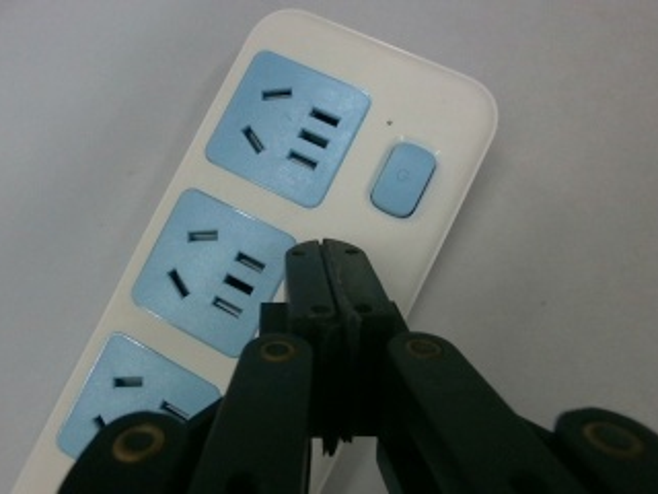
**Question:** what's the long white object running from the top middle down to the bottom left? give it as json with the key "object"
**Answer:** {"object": "power strip"}

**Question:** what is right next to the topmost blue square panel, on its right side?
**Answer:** a small rounded blue switch button is to the right of the top panel.

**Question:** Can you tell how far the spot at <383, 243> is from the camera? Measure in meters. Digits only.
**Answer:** 0.114

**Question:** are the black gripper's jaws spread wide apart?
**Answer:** no, the jaw tips are closed together.

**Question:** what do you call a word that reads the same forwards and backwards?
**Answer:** a palindrome

